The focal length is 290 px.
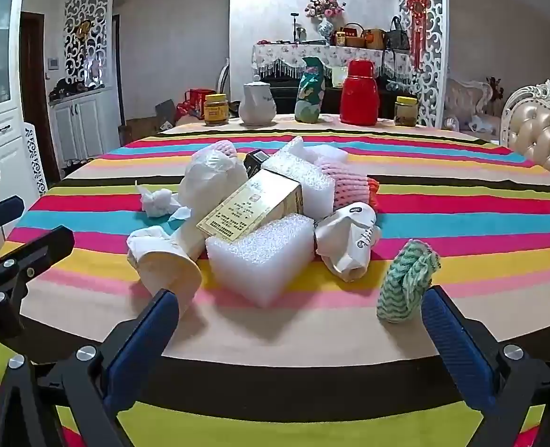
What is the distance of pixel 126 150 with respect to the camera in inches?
29.41

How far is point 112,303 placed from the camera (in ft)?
0.79

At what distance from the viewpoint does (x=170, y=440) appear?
13.6 cm

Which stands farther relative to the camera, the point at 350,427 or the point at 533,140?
the point at 533,140

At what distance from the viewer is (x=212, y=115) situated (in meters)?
0.95

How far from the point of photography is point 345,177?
0.35 meters

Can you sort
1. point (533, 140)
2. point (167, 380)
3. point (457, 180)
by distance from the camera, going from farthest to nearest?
point (533, 140) > point (457, 180) > point (167, 380)

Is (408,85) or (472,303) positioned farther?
(408,85)

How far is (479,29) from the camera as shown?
2404mm

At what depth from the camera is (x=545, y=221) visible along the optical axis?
338mm

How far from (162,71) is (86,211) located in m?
3.83

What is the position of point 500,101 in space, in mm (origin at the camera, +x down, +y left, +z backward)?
(-1597, -2942, -2725)

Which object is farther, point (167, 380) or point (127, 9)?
point (127, 9)

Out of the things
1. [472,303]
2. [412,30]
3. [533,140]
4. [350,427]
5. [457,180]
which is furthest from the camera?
[412,30]

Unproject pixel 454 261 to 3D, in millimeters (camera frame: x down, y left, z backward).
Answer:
(45, -199, -279)

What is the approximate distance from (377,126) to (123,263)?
90.8cm

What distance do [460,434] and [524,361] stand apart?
0.13 m

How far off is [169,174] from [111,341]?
0.51 m

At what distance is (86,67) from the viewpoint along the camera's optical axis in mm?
2654

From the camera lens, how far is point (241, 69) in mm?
2607

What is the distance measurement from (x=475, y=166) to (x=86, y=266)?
30.76 inches

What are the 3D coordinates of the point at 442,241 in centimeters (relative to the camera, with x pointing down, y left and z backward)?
(2.4, -20.4, -31.5)

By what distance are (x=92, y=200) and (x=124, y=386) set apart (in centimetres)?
48.5
